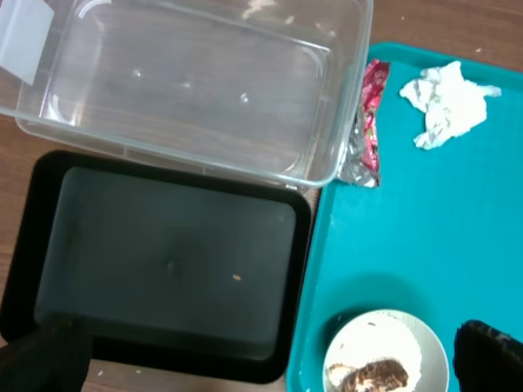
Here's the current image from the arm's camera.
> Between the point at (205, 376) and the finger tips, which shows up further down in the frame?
The point at (205, 376)
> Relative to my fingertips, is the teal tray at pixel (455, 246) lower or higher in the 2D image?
Higher
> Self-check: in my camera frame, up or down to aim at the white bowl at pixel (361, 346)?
Down
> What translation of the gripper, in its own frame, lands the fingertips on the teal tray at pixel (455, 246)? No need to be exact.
Right: 199 millimetres / down: 158 millimetres / forward: 283 millimetres
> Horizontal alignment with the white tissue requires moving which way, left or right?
Right
